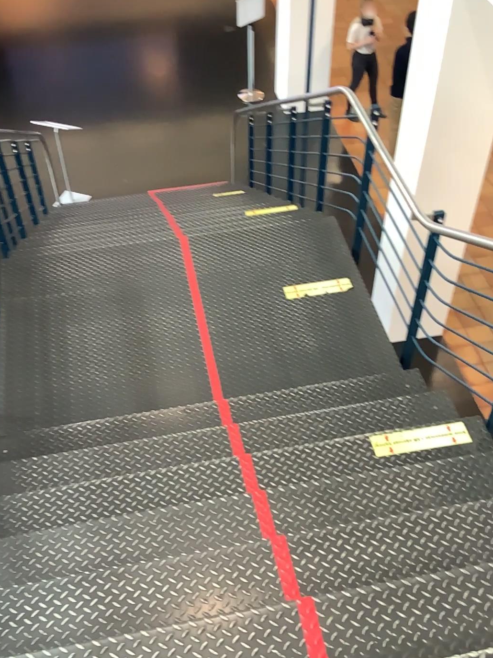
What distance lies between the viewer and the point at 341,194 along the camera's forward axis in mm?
5004

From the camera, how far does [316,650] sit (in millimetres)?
1649

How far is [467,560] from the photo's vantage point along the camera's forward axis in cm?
229

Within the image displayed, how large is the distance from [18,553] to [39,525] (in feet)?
0.71

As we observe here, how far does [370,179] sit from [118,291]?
5.28ft

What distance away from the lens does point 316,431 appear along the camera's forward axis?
3374mm

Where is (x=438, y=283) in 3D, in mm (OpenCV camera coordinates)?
(1003, -234, 3984)

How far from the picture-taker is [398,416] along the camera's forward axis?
3423 mm

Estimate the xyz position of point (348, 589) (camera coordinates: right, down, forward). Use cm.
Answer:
(30, 77, 222)

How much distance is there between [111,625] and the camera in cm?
216

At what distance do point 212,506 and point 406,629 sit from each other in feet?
3.08

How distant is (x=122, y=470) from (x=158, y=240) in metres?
2.17

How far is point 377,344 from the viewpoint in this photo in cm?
419

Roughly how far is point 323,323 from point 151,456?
1.50 meters

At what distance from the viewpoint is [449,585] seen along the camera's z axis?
2.18 meters

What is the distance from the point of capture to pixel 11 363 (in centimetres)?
416

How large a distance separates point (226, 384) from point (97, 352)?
2.51 feet

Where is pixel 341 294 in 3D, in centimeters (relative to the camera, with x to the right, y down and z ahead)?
(56, -20, 450)
